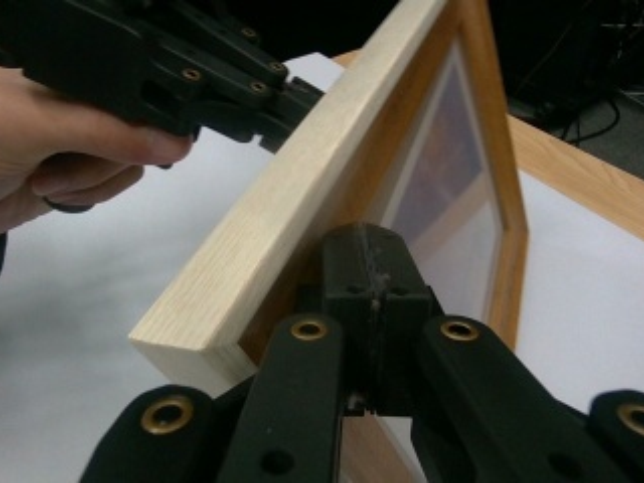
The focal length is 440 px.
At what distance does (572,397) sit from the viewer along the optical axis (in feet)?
0.81

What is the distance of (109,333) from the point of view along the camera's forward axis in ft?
0.96

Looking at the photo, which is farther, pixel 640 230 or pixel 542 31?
pixel 542 31

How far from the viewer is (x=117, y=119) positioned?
14.7cm

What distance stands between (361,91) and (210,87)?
5.0 cm

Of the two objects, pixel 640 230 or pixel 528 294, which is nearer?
pixel 528 294

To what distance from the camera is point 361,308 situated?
75 millimetres

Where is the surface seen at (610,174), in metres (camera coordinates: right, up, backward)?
(0.274, 0.064, -0.417)

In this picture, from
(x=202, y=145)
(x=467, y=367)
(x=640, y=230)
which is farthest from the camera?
(x=202, y=145)

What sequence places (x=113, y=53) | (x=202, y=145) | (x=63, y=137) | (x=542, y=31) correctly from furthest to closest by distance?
(x=542, y=31), (x=202, y=145), (x=63, y=137), (x=113, y=53)

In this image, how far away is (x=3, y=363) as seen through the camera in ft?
0.92

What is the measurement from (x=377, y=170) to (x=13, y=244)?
35.5 cm

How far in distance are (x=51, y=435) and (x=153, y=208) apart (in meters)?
0.20

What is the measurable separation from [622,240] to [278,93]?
0.31 metres

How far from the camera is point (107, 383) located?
267mm

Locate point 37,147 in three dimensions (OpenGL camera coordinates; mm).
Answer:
(-102, 33, -154)

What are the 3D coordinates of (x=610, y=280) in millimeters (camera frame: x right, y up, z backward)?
(200, -27, -305)

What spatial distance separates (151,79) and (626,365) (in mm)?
293

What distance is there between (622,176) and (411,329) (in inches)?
17.32

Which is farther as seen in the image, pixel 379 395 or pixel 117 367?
pixel 117 367

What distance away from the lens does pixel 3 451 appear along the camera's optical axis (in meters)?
0.24

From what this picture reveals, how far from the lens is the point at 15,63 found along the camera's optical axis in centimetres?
13.8

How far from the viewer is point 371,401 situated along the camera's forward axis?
0.08 metres
